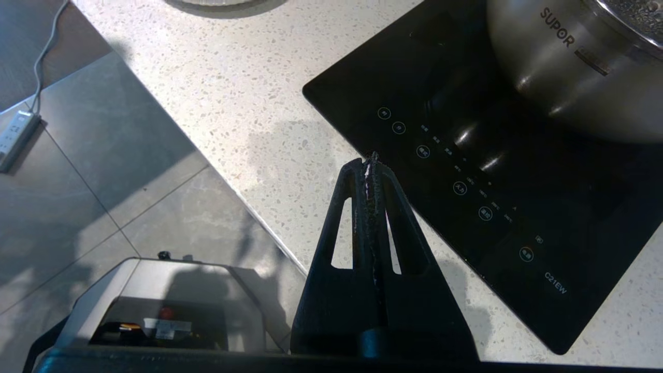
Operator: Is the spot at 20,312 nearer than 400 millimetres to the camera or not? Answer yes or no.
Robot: No
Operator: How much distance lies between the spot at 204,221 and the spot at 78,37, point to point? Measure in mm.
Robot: Around 849 millimetres
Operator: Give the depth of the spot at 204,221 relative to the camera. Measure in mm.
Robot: Around 1015 millimetres
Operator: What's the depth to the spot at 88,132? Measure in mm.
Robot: Around 1070 millimetres
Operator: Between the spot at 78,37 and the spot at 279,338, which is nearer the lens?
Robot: The spot at 279,338
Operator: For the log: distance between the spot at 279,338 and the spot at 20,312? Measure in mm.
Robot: Around 709 millimetres
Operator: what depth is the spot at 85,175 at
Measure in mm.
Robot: Around 1030 millimetres
